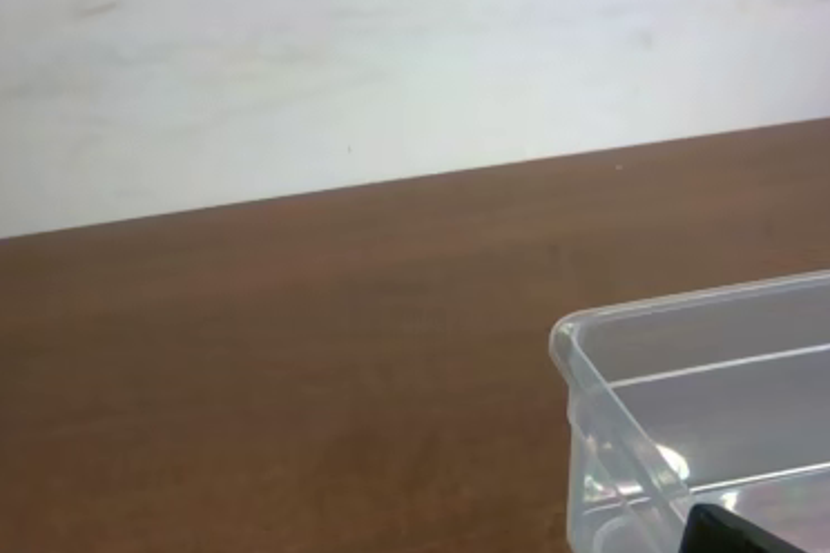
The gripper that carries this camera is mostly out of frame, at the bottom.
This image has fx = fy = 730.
Projected onto the approach axis, the distance from the fingertips to the container near 817,400 comes to 17.8 centimeters.
The container near 817,400 lies to the gripper's right.
